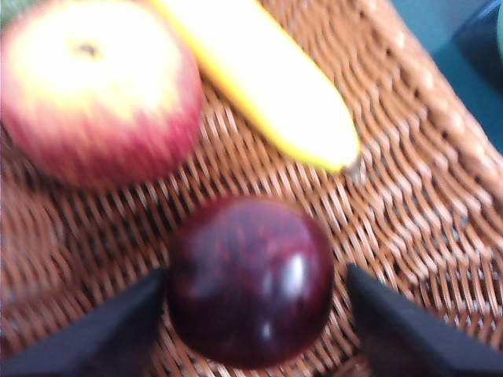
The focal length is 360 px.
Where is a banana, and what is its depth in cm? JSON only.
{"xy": [267, 87], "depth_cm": 14.8}
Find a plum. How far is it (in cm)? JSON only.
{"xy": [250, 281], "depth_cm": 9.9}
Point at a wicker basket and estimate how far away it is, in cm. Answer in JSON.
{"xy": [424, 204], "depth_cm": 15.1}
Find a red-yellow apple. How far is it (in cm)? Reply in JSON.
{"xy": [98, 87], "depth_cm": 11.0}
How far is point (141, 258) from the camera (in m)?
0.160
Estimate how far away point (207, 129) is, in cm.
17.9
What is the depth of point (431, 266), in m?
0.157
